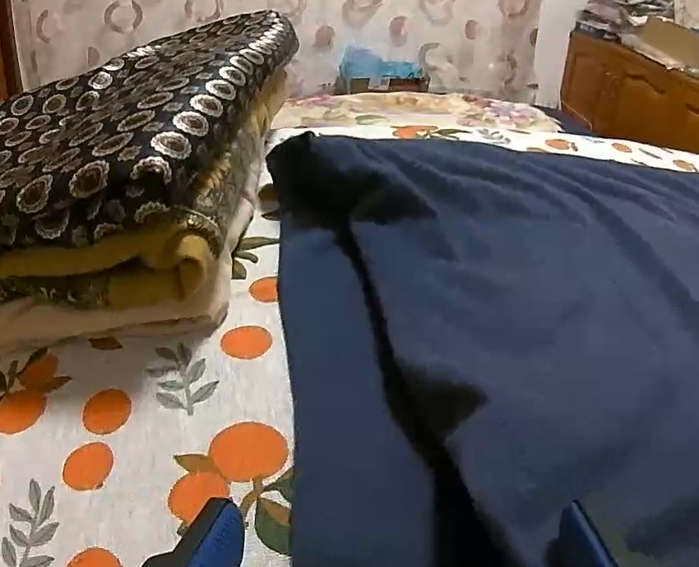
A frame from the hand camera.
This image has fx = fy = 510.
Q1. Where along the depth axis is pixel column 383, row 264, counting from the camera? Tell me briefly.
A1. Roughly 19.7cm.

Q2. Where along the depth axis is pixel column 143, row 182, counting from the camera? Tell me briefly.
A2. Roughly 14.2cm.

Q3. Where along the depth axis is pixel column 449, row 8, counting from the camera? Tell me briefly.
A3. Roughly 179.6cm.

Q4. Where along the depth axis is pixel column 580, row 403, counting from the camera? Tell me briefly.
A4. Roughly 13.5cm.

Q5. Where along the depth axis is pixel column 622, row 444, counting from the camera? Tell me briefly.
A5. Roughly 12.3cm.

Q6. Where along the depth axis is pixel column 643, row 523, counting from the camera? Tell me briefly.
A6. Roughly 10.3cm.

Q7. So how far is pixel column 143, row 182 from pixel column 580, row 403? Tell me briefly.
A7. Looks like 14.4cm.

